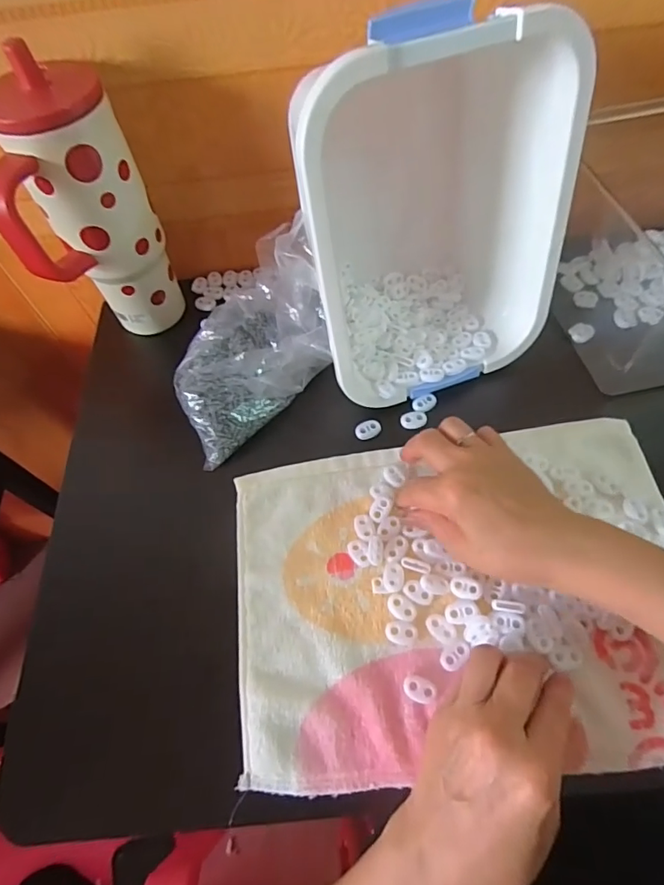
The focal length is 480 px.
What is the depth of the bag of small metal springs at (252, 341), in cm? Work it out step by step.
Opposite edges: (300, 213), (207, 469)
True span ≈ 23.2 cm
Span in the image = √((300 - 207)² + (469 - 213)²) = 272 px
Depth = focal length × true span / span in the image = 480 × 23.2 / 272 = 40.9 cm
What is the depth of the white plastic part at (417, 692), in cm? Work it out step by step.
Opposite edges: (403, 690), (436, 690)
True span ≈ 2.2 cm
Span in the image = 436 - 403 = 33 px
Depth = focal length × true span / span in the image = 480 × 2.2 / 33 = 32.0 cm
